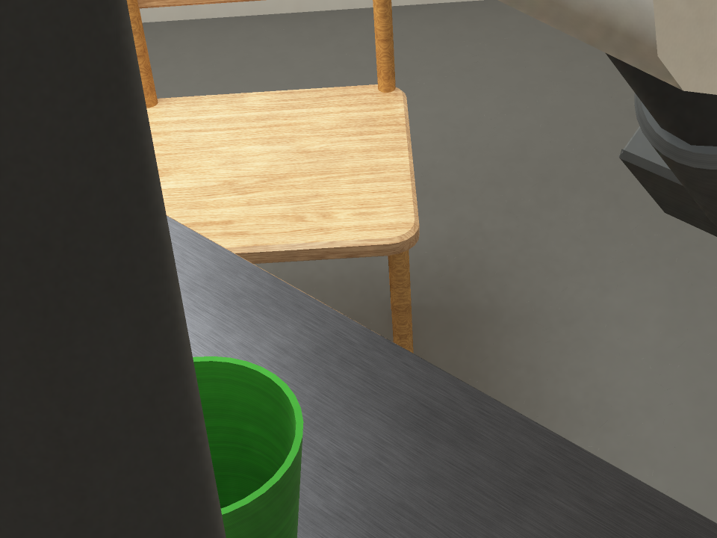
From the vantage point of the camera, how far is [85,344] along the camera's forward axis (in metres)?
0.176

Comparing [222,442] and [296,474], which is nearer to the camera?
[296,474]

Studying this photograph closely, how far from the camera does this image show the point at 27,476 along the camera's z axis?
187mm

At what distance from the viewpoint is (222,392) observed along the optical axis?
0.499 meters

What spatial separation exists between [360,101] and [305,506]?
1278 millimetres

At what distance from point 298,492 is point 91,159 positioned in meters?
0.328

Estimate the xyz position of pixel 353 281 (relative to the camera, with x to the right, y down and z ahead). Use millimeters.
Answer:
(-9, 23, 2161)

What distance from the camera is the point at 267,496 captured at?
435 mm

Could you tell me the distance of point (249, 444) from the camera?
0.510 m

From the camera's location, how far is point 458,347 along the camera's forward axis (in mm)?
1998

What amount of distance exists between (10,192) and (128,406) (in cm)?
4.8

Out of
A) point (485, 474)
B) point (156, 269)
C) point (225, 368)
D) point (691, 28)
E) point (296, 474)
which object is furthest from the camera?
point (485, 474)

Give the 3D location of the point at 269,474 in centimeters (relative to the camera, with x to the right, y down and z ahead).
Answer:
(-4.0, 9.2, 51.1)

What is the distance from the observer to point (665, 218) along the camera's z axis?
2254 mm

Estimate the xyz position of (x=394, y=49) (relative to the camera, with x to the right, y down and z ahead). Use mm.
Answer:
(92, -555, 2877)

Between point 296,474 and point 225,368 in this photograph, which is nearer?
point 296,474

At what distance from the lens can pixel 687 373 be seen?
191.3cm

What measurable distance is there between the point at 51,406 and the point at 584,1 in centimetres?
13.9

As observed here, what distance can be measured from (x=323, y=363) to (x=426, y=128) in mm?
1980

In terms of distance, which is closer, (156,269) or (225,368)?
(156,269)

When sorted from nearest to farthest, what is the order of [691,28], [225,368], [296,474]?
[691,28]
[296,474]
[225,368]

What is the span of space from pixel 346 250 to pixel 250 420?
1.004m

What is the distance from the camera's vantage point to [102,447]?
189 millimetres
